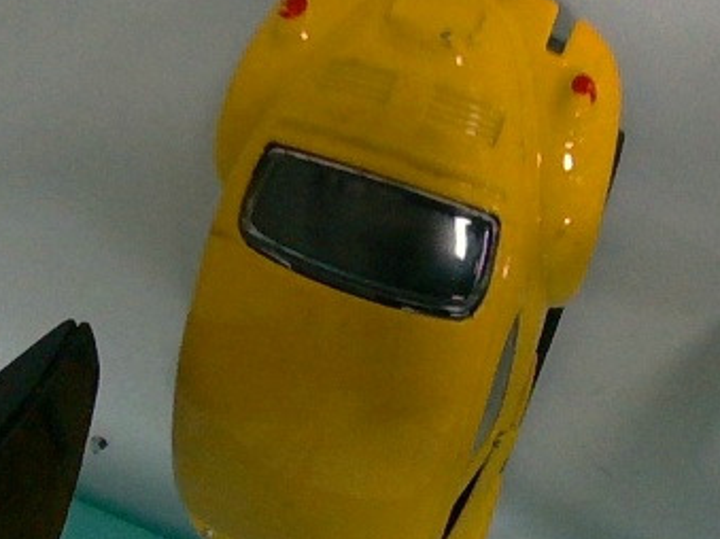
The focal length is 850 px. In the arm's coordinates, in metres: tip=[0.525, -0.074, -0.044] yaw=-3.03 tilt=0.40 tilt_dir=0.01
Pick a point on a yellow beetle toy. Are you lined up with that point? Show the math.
Yellow beetle toy: pixel (391, 285)
Spot straight below the gripper: (421, 326)
Offset right in the image ≈ 0.001 m
Offset up in the image ≈ 0.018 m
Image right, in the arm's axes = (cos(yaw), sin(yaw)) = (cos(-3.03), sin(-3.03)) = (-0.994, -0.111)
Image up, in the arm's axes = (-sin(yaw), cos(yaw)) = (0.111, -0.994)
Move = offset right × image right + offset up × image up = 0.001 × (-0.994, -0.111) + 0.018 × (0.111, -0.994) = (0.001, -0.018) m
Target = tip + move = (0.525, -0.074) + (0.001, -0.018) = (0.526, -0.092) m
Length of the move = √(0.001² + (-0.018)²) = 0.018 m
Lined up (within 0.02 m)? 0.018 < 0.02, so yes
